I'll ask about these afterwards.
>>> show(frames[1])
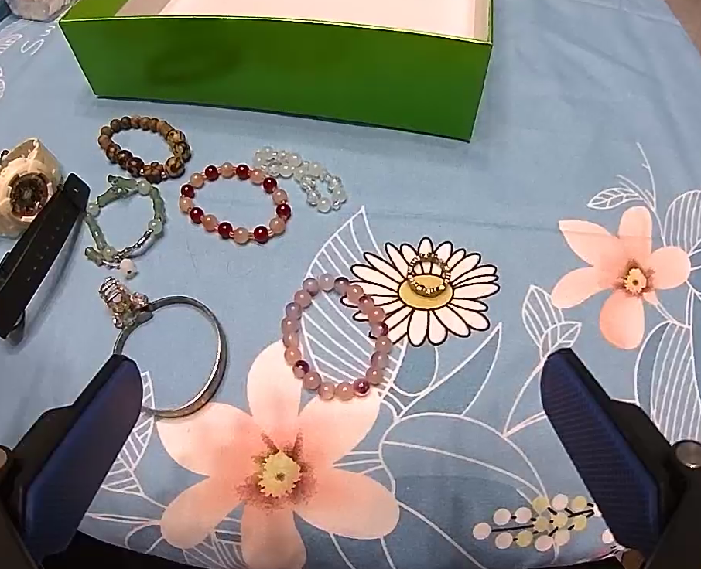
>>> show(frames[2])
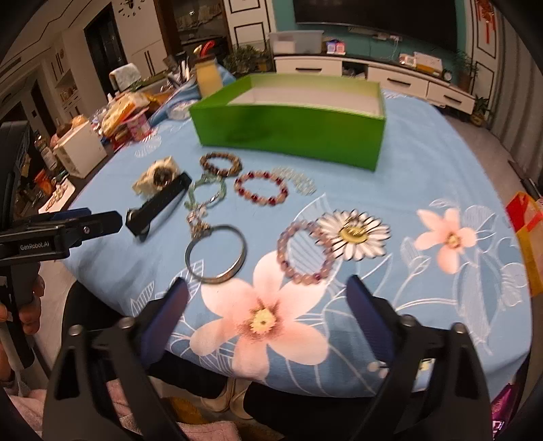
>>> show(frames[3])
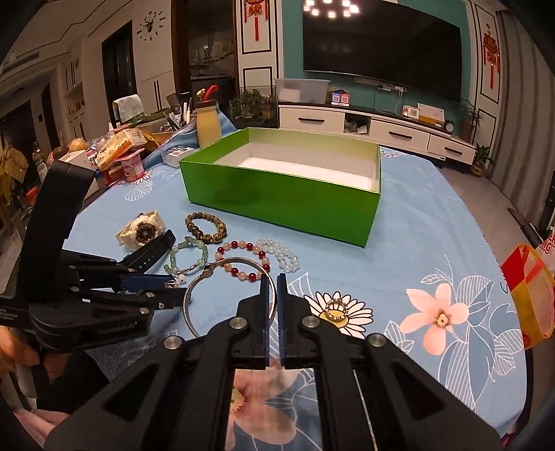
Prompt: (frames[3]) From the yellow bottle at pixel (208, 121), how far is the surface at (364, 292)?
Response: It comes to 0.55 m.

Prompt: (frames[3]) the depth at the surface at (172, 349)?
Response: 0.06 m from the camera.

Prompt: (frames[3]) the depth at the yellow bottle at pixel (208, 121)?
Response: Somewhere near 0.52 m.

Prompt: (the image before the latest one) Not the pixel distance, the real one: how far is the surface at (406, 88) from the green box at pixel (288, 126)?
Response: Best guess: 1.93 m.

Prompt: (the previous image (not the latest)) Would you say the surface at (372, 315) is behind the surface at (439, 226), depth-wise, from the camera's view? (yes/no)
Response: no

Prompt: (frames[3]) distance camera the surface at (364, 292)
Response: That's 0.19 m.

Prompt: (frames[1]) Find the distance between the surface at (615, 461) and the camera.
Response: Close to 0.08 m.

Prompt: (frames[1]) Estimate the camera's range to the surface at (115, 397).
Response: That's 0.09 m.

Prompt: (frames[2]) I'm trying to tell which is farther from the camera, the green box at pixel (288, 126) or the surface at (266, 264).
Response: I'd go with the green box at pixel (288, 126).

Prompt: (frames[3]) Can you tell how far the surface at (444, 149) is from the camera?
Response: Around 1.45 m.

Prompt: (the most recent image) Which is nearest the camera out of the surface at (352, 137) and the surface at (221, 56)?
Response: The surface at (352, 137) is nearer the lens.

